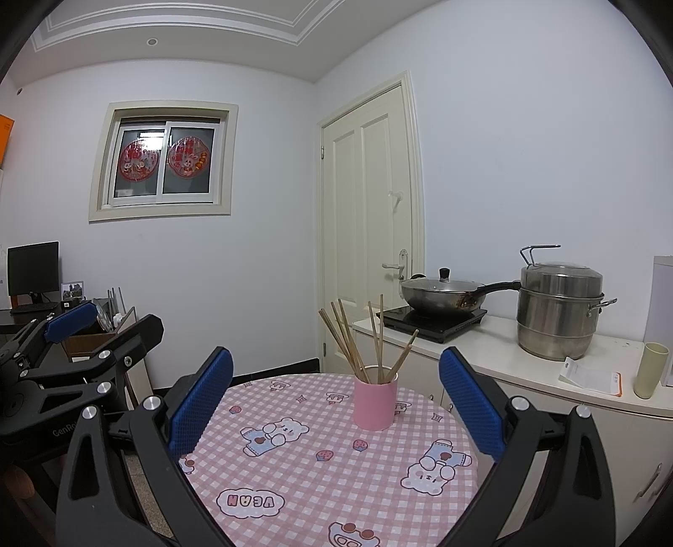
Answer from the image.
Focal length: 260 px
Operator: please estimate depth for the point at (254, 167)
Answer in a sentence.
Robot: The camera sees the point at (254, 167) at a depth of 168.0 centimeters.
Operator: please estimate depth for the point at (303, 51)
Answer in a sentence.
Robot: The camera sees the point at (303, 51) at a depth of 142.6 centimeters.
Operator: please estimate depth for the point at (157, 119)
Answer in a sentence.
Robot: The camera sees the point at (157, 119) at a depth of 128.9 centimeters.
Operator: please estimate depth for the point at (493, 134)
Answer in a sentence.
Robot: The camera sees the point at (493, 134) at a depth of 82.2 centimeters.
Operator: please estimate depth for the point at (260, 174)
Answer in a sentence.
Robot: The camera sees the point at (260, 174) at a depth of 170.7 centimeters.
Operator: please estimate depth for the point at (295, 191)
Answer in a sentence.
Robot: The camera sees the point at (295, 191) at a depth of 187.0 centimeters.
